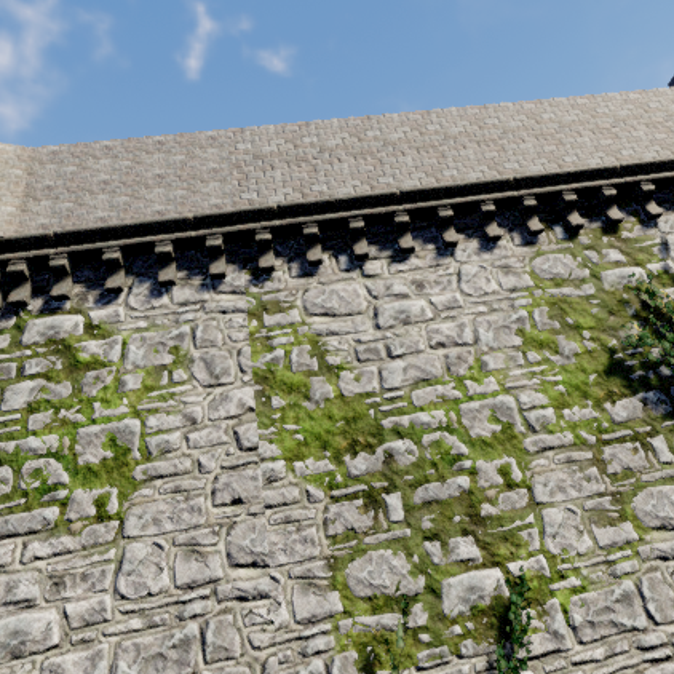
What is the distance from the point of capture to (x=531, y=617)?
26.2 ft

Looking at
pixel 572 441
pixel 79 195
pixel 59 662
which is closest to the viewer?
pixel 59 662

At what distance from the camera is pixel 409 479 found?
8.99m

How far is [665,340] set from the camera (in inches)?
375

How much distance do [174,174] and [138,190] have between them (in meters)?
0.83

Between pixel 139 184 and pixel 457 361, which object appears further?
pixel 139 184

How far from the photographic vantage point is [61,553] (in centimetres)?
870

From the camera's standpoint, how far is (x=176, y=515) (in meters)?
8.87

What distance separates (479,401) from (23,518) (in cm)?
785

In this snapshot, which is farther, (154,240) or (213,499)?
(154,240)

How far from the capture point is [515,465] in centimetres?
904

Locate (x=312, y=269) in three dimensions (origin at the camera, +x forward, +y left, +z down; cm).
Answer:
(1081, 49, -147)

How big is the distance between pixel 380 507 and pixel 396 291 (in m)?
4.20

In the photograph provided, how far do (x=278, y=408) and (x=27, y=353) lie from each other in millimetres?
4811

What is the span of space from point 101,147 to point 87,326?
4271mm

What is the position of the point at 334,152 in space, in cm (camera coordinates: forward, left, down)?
(1154, 3, -430)

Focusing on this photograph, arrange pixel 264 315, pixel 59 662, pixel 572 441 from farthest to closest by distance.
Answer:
pixel 264 315
pixel 572 441
pixel 59 662

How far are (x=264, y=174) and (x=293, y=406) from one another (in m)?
5.22

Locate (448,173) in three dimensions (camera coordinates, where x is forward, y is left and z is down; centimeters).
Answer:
(1125, -256, -378)

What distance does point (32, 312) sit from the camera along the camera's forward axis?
10.5 metres

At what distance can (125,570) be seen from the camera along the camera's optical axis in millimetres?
8569

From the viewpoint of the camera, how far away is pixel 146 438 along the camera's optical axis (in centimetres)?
941
